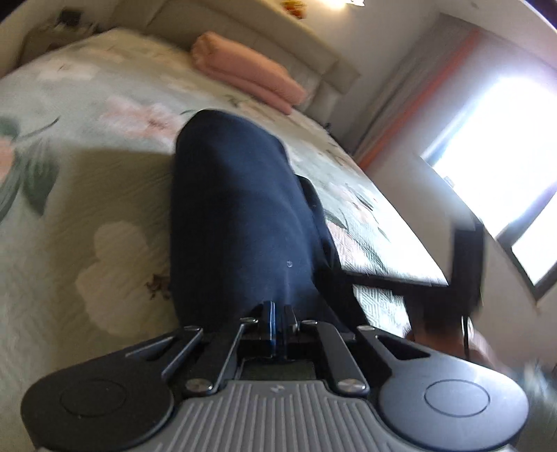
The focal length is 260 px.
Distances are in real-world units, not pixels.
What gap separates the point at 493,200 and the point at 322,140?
4.746 ft

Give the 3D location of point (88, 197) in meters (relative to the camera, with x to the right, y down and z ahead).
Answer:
(-0.171, -0.045, 0.187)

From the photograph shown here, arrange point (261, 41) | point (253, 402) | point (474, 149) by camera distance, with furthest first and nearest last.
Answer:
point (474, 149), point (261, 41), point (253, 402)

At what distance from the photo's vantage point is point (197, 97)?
1.889 feet

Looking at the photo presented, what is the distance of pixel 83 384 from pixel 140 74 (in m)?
0.697

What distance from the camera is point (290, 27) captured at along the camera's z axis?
1216mm

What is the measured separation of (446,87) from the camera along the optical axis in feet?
5.076

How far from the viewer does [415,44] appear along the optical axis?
156.8cm

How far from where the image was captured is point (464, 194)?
164.4cm

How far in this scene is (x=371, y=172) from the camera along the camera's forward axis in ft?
6.846

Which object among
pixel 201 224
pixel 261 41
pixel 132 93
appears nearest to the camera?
pixel 201 224

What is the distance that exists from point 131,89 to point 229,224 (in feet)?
1.448

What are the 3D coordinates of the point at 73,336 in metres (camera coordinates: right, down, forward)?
(-0.124, 0.054, 0.116)

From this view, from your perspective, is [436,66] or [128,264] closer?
[128,264]

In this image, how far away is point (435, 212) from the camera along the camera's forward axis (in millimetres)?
1703

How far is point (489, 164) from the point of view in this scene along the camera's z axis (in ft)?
4.811

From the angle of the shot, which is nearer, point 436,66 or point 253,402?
point 253,402

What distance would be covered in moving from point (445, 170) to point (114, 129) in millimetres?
2228

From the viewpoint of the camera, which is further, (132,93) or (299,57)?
(299,57)

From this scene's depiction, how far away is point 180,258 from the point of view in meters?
0.175

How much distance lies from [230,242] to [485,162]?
2238mm

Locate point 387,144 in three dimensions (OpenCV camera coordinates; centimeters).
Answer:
(93.7, -88.0, 196.3)

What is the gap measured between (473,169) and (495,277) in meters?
0.860
